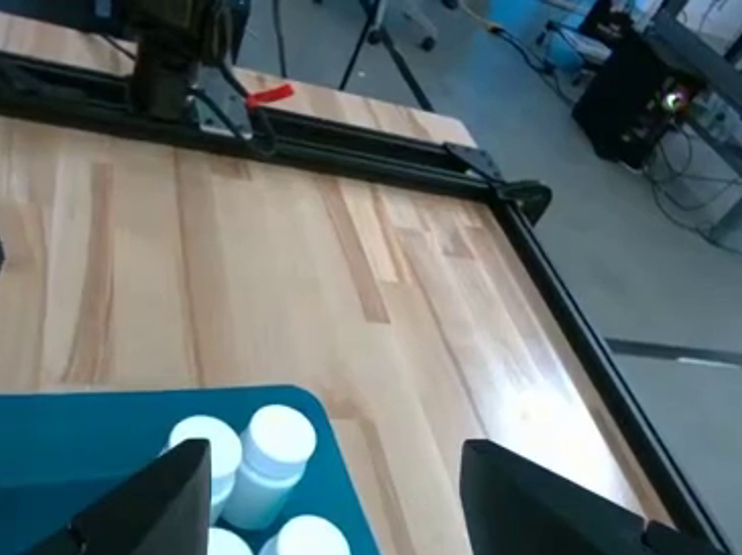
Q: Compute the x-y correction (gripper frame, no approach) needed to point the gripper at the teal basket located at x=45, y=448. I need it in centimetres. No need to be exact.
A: 13 centimetres to the left, 10 centimetres down
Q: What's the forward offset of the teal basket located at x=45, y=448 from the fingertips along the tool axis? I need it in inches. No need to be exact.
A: Around 8 inches
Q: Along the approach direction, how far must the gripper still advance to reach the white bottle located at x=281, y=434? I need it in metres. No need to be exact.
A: Around 0.20 metres
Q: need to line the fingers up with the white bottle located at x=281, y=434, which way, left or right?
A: Left
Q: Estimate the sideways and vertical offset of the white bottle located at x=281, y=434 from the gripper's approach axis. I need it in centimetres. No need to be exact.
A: 2 centimetres to the left, 9 centimetres down
